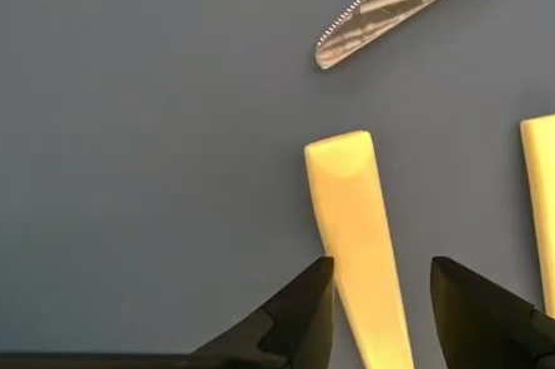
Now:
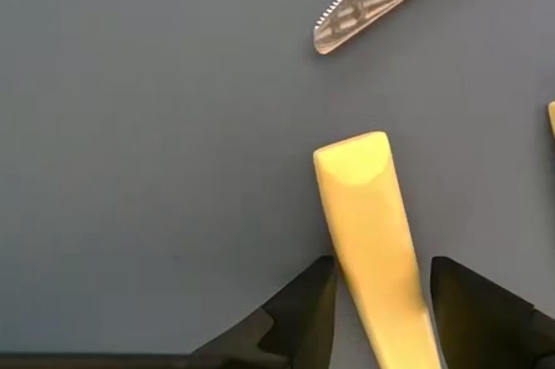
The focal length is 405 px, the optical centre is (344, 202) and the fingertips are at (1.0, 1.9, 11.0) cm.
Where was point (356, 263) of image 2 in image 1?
[340, 249]
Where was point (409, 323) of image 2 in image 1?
[387, 314]
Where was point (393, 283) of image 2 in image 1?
[372, 274]
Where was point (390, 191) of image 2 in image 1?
[372, 186]
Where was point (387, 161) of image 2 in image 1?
[370, 158]
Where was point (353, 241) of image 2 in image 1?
[339, 230]
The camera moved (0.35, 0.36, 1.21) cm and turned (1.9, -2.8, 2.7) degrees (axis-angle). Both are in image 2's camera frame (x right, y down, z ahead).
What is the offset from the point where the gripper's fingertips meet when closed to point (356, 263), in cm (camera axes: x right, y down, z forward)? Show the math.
Same point in image 1: (340, 249)
Lens distortion: small, but there's too little parallax to triangulate reliably
Depth by eye ≈ 9.5 cm
Right of the camera = (x - centre x) · depth / focal length = (356 - 344) · 9.5 / 405 = 0.3 cm
Down from the camera = (y - centre y) · depth / focal length = (263 - 202) · 9.5 / 405 = 1.4 cm
Offset = (right, down, depth) - fingertips = (0.3, 1.4, 9.5) - (1.0, 1.9, 11.0) = (-0.7, -0.5, -1.5) cm
Is that point where the fingertips would close? yes
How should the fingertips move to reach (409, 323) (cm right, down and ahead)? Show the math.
Same point in image 1: (387, 314)
Lens distortion: small
With the camera's turn undone = (387, 314) rotated by (-1.9, 2.8, -2.7) degrees = (413, 327)
Parallax in x = 413 - 409 = 4 px, too small to triangulate
Depth by eye ≈ 10.1 cm
Right of the camera = (x - centre x) · depth / focal length = (409 - 344) · 10.1 / 405 = 1.6 cm
Down from the camera = (y - centre y) · depth / focal length = (323 - 202) · 10.1 / 405 = 3.0 cm
Offset = (right, down, depth) - fingertips = (1.6, 3.0, 10.1) - (1.0, 1.9, 11.0) = (0.6, 1.1, -0.9) cm
Is that point where the fingertips would close? yes
